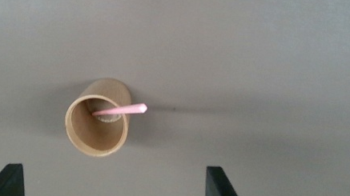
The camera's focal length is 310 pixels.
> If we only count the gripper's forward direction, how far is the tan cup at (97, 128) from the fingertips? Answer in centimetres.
30.6 centimetres.
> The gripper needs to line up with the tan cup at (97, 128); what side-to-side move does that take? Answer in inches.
1.9 inches left.
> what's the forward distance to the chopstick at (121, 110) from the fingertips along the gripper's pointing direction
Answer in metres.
0.202 metres.
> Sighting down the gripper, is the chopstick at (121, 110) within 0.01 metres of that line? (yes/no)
No.
